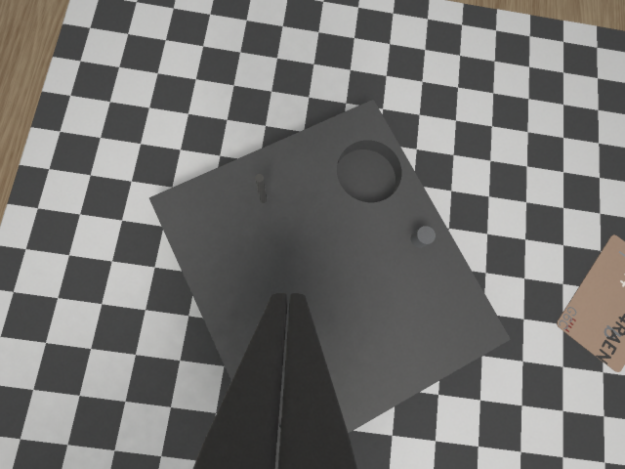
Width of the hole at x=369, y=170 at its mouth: 45 mm
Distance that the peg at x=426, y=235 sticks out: 13 mm
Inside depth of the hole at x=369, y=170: 16 mm
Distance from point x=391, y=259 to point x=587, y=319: 154 mm
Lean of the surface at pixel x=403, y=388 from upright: 90 deg
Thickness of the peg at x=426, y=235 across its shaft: 12 mm
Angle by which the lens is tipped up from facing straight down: 12 deg
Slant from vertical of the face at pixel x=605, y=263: 90 deg
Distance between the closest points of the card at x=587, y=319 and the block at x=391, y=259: 49 mm
